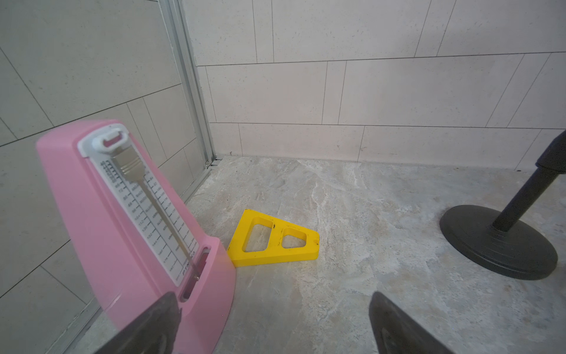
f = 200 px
1. Quick sanity check: is the black round-based stand near column 490, row 236 closer than 70 cm to the end effector tips?
[1] No
[2] Yes
[2] Yes
